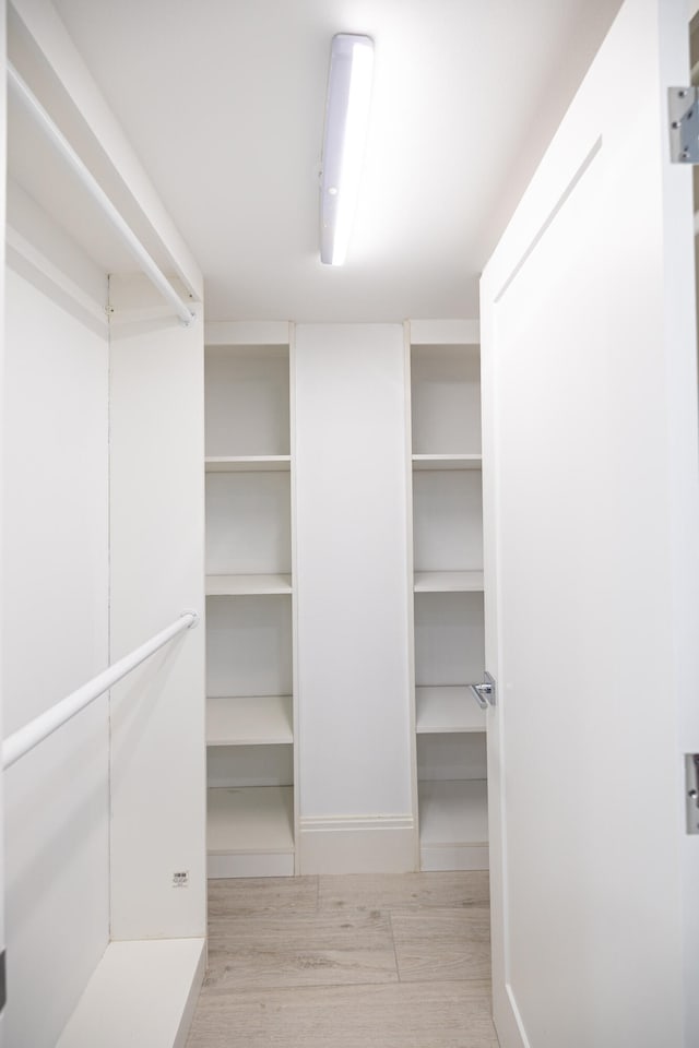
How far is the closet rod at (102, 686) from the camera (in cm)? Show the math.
Edges: (1, 760), (191, 613)
True span ≈ 43.4 cm
Span in pixels = sqrt((191 - 1)^2 + (760 - 613)^2) = 240 px
Focal length ≈ 570 px
Distance = focal length * true span / span in pixels = 570 * 43.4 / 240 = 103.1 cm
